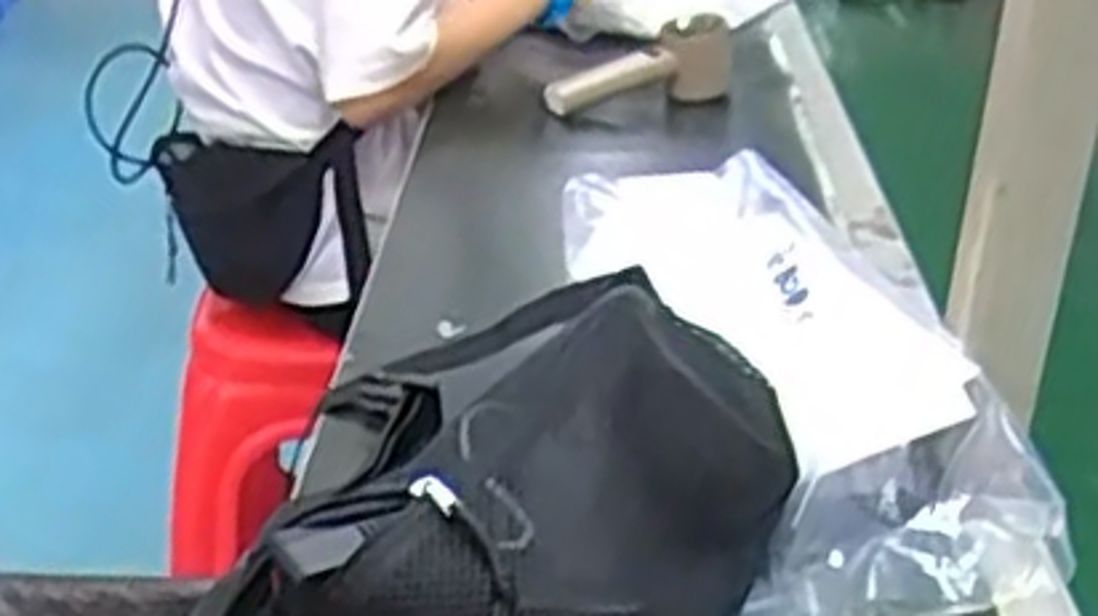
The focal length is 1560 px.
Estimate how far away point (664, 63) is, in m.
1.288
